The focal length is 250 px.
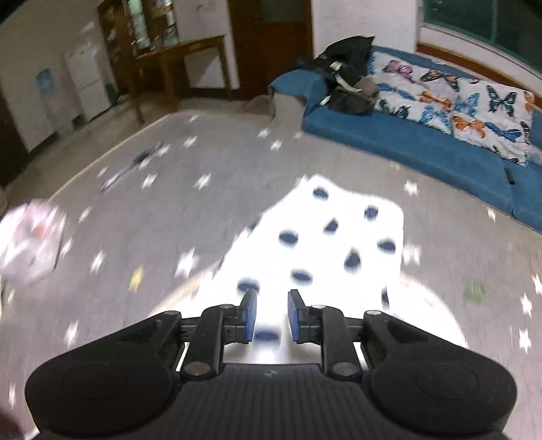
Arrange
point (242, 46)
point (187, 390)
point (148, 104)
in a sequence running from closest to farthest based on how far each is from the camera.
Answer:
1. point (187, 390)
2. point (242, 46)
3. point (148, 104)

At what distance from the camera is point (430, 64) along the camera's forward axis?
1105 mm

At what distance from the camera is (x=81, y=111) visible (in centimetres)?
286.1

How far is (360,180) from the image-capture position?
1.047 ft

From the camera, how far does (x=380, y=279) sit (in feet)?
0.686

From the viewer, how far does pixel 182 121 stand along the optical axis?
0.517 meters

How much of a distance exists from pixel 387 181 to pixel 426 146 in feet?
3.219

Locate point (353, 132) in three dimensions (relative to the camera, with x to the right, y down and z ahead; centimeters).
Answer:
(39.5, -48.4, 109.0)

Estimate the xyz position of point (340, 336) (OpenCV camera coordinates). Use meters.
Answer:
(0.022, 0.032, 0.072)

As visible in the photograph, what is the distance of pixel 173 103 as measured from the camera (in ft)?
6.925

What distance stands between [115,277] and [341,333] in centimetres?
26.1

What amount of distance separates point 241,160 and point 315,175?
0.116 metres

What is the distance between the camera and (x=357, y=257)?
0.740 feet

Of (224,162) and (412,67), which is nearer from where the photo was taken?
(224,162)

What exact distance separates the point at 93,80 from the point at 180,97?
1758 mm

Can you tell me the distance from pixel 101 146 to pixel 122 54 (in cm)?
202.4

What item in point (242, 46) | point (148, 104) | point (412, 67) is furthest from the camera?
point (148, 104)

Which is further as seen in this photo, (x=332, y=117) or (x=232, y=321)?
(x=332, y=117)

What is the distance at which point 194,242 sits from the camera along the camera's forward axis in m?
0.267

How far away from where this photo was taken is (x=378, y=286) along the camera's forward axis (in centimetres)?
20.4

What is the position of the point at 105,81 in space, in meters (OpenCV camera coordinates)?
(-2.798, -2.596, 3.005)

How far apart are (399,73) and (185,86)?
104.44 inches

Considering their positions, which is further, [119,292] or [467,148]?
[467,148]
